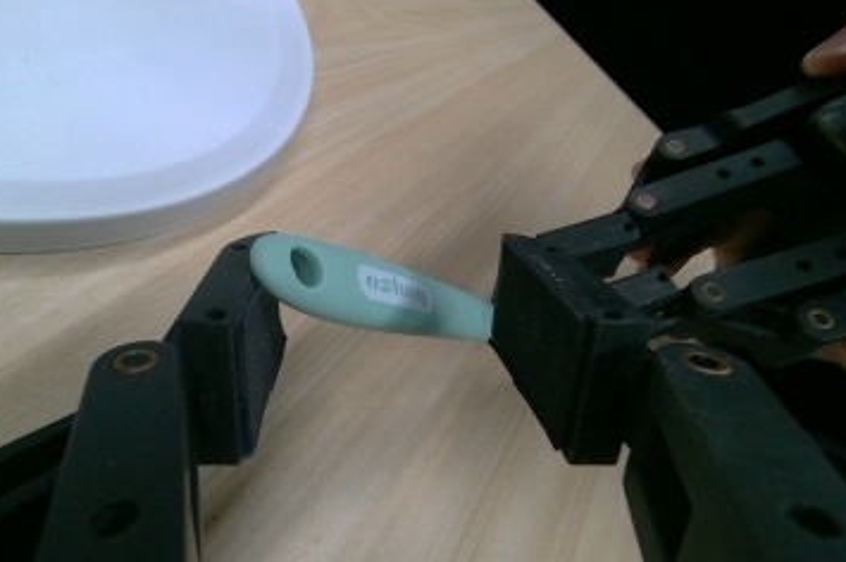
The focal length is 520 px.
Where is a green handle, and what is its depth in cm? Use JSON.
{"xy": [334, 282], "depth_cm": 8.8}
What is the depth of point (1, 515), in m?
0.061
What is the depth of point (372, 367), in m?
0.155
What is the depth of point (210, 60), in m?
0.171
